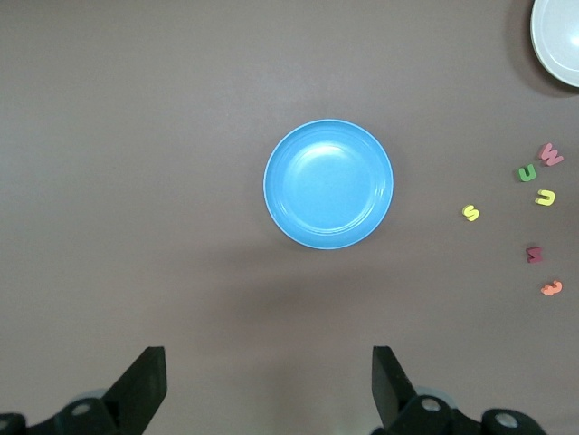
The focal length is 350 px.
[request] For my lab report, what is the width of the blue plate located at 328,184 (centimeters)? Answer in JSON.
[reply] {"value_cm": 19.9}
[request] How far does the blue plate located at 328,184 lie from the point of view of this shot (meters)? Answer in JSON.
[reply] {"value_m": 0.553}
